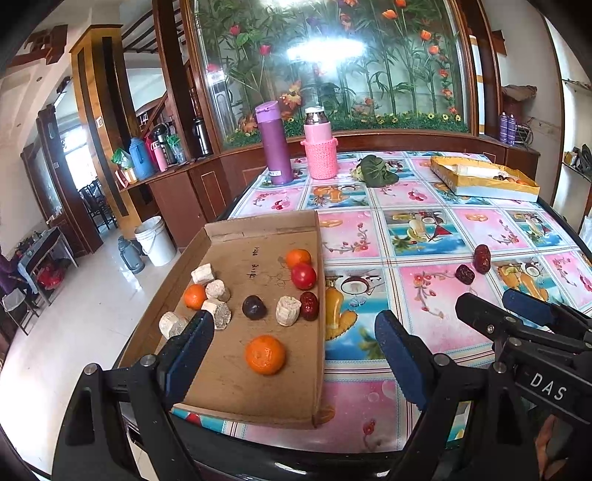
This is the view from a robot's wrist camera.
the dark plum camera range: 9.2 inches.
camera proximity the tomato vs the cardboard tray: The cardboard tray.
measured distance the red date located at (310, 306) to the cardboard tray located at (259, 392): 3.9 inches.
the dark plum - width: 1.1 inches.
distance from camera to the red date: 8.9 inches.
